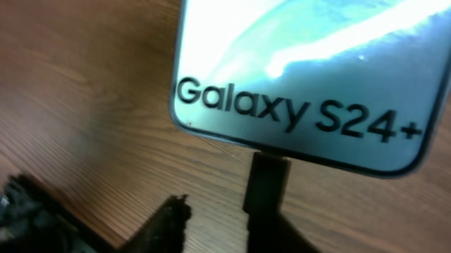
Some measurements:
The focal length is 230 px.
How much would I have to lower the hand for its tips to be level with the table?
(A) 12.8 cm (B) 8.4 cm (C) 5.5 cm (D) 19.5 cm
(D) 19.5 cm
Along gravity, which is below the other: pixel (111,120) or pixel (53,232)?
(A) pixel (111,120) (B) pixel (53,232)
(A) pixel (111,120)
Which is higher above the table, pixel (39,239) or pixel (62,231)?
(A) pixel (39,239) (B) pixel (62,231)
(A) pixel (39,239)
